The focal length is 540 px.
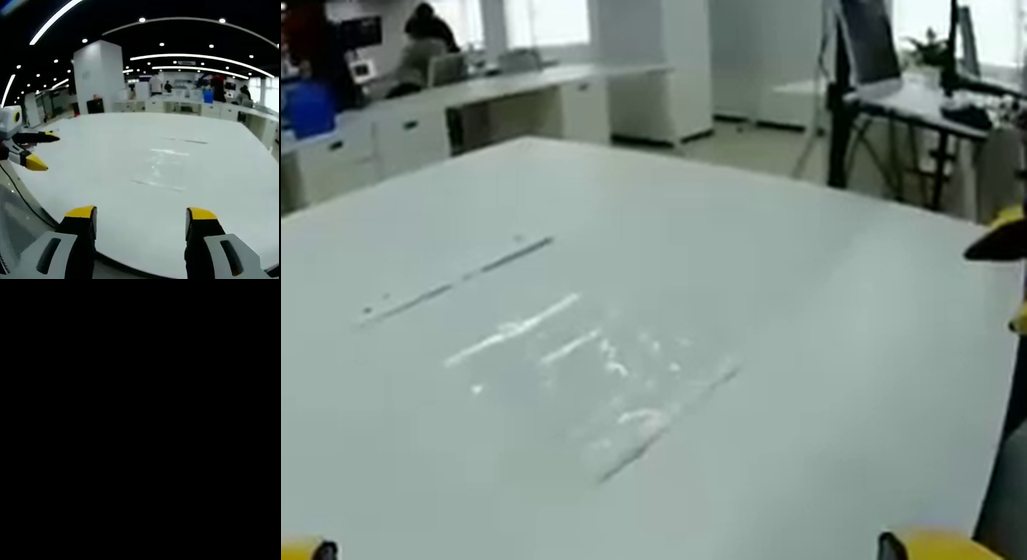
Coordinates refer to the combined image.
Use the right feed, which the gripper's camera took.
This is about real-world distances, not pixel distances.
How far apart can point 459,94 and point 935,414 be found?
119.70 inches

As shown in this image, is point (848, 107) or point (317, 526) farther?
point (848, 107)

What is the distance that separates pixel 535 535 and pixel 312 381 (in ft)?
0.960

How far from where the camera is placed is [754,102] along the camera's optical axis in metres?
4.947

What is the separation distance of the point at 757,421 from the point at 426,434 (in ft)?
0.835

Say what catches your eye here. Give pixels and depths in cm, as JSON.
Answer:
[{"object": "bag", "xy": [588, 376], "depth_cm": 44.6}]

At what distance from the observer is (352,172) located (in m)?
2.116

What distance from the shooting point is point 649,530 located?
0.990 feet

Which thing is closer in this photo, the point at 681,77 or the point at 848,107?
the point at 848,107

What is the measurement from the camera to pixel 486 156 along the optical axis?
123.7 centimetres

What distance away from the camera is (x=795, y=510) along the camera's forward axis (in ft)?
1.023

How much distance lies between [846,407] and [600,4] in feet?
16.158

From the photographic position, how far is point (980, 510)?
294mm

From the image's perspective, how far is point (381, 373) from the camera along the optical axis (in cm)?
44.6

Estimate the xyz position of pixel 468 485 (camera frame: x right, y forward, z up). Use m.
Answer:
(-0.124, 0.332, -0.140)

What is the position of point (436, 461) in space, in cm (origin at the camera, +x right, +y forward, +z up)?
(-15.5, 34.9, -13.2)

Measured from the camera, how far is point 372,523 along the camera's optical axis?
0.963 feet

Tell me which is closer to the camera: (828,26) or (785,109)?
(828,26)
